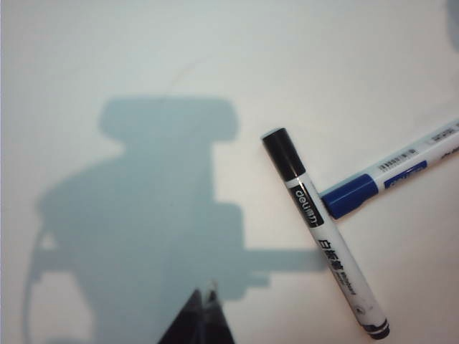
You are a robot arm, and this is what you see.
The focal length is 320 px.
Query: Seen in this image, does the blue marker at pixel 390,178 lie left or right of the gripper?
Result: right
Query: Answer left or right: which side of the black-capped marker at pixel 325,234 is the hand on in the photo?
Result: left
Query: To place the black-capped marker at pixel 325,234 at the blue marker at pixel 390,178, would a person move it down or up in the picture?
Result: up
